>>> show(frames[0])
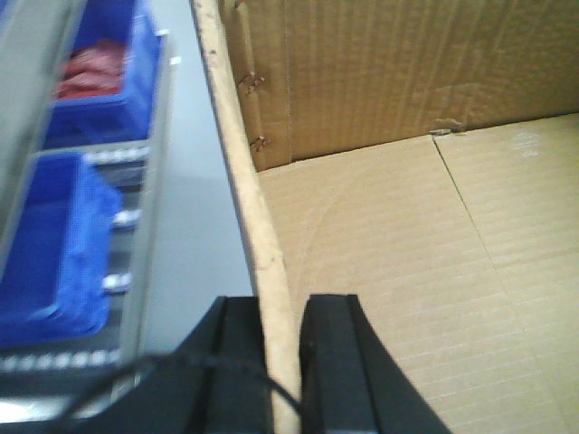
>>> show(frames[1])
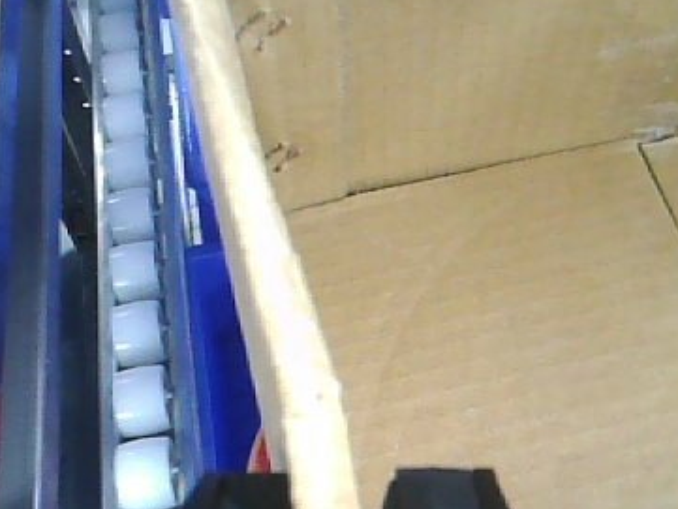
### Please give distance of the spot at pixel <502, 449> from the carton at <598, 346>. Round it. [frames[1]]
About 0.05 m.

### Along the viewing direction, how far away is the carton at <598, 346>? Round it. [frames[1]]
Estimated at 0.32 m.

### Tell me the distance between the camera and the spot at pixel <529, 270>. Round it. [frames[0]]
Roughly 0.30 m from the viewpoint.

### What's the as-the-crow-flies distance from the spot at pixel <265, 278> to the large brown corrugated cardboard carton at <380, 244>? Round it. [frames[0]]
About 0.22 m, straight-line.

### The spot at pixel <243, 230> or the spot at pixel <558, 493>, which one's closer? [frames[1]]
The spot at pixel <243, 230>, by the look of it.

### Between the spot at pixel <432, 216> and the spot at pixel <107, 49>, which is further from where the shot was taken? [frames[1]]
The spot at pixel <107, 49> is the more distant one.

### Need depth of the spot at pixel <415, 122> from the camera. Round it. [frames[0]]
Depth: 0.33 m.

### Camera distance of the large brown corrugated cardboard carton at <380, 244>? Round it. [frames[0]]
It's about 0.31 m away.

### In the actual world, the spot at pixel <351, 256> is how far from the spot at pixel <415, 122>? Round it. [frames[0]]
Roughly 0.11 m in a straight line.

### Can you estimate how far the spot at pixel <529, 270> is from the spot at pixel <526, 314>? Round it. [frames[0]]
Roughly 0.03 m in a straight line.

